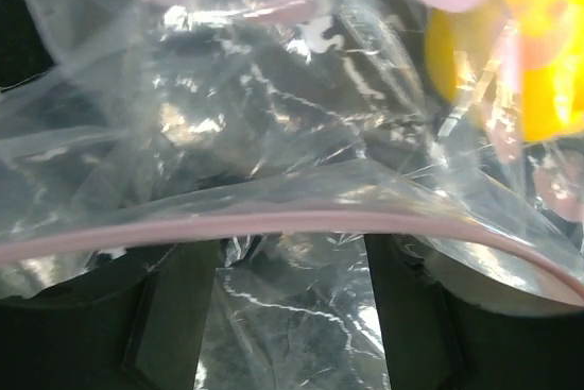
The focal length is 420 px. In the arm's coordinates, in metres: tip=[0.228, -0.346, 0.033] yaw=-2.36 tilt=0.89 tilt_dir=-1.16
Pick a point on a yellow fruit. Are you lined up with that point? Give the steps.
Yellow fruit: at (570, 5)
Going straight down, the gripper lands at: (270, 214)
Gap right in the image ≈ 0.092 m
Gap up in the image ≈ 0.080 m
Image right, in the arm's axes = (cos(yaw), sin(yaw)) = (cos(-2.36), sin(-2.36)) = (-0.710, -0.704)
Image up, in the arm's axes = (-sin(yaw), cos(yaw)) = (0.704, -0.710)
Move = gap right * image right + gap up * image up = 0.092 * (-0.710, -0.704) + 0.080 * (0.704, -0.710) = (-0.009, -0.122) m
Goal = tip + move = (0.228, -0.346) + (-0.009, -0.122) = (0.219, -0.468) m
Distance to move = sqrt((-0.009)^2 + (-0.122)^2) = 0.122 m
Lined up (within 0.02 m)? 0.122 >= 0.02, so no
